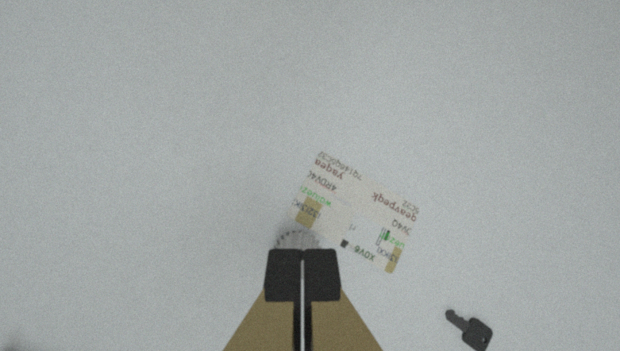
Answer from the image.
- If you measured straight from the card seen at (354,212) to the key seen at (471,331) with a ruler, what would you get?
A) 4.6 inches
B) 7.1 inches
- A
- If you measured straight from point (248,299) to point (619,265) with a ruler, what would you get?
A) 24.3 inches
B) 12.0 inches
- B
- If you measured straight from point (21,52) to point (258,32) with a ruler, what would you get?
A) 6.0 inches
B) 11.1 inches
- A
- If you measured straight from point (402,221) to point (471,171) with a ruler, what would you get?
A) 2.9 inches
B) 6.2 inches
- A
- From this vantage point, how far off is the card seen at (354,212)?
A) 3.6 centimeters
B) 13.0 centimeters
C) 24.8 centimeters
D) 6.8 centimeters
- C
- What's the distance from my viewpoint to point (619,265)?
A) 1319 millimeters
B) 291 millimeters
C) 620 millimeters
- B
